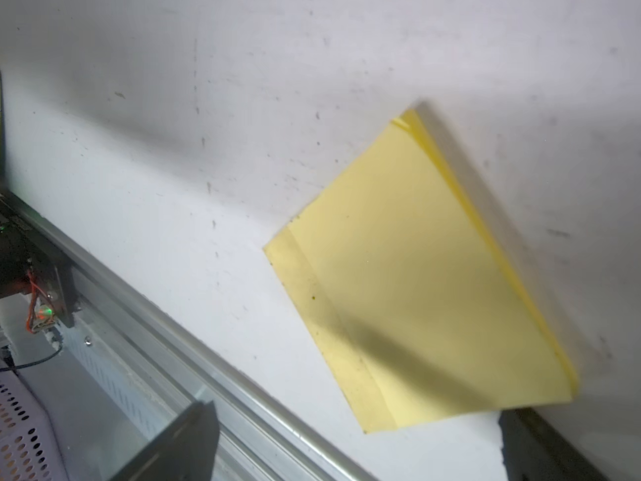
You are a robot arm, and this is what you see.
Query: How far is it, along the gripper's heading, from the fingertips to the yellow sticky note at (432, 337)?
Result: 1.4 cm
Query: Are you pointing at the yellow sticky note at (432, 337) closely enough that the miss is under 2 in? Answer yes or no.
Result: Yes
